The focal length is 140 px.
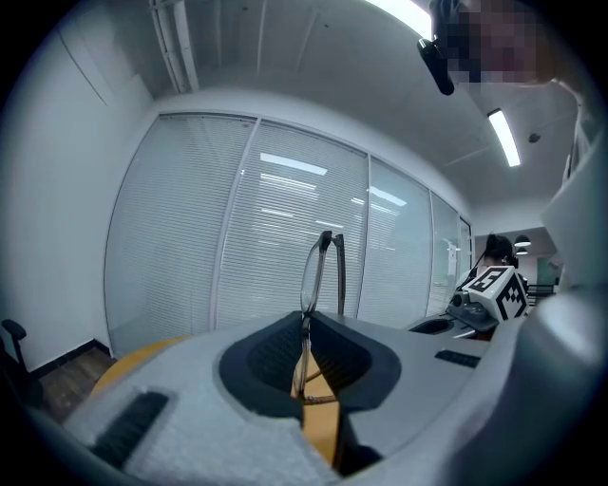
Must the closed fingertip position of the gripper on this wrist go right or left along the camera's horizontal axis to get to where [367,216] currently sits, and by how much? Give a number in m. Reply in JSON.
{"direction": "right", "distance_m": 0.534}

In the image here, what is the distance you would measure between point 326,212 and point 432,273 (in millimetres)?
1567

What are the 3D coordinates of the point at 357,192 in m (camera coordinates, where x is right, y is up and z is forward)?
(0.463, 0.440, 1.173)

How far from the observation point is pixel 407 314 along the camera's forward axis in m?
1.249

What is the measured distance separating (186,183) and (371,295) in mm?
1720

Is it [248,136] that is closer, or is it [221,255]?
[221,255]

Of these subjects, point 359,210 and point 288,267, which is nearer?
point 288,267

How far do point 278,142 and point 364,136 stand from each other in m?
0.926

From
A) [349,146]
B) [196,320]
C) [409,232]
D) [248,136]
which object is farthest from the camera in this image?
[409,232]

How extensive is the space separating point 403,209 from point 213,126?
1962mm

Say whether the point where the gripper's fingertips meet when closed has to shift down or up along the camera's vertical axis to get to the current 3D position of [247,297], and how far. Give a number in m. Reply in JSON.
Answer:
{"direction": "down", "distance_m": 0.318}

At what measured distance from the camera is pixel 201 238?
2.755 ft

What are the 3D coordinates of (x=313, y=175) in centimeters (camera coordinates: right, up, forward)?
(7.4, 53.8, 107.9)

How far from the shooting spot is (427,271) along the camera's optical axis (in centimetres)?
137.2

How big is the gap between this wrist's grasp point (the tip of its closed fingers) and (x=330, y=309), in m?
1.028

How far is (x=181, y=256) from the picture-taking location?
2.604 ft

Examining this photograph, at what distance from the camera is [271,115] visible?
1.019 meters

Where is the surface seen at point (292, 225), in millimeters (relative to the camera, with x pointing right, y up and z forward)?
(-88, 120, 1004)

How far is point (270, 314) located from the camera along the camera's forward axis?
917 millimetres

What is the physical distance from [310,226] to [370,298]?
2.658 ft

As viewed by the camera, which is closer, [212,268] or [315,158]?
[212,268]

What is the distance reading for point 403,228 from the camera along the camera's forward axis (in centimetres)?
129.3

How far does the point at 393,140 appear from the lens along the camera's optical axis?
4.503 ft

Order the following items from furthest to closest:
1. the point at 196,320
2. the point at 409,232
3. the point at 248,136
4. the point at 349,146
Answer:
1. the point at 409,232
2. the point at 349,146
3. the point at 248,136
4. the point at 196,320

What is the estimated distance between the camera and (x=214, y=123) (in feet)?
2.931

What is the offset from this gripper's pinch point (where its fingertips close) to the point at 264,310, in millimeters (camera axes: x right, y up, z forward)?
(-282, -418, 800)

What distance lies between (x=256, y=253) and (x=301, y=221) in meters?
0.385
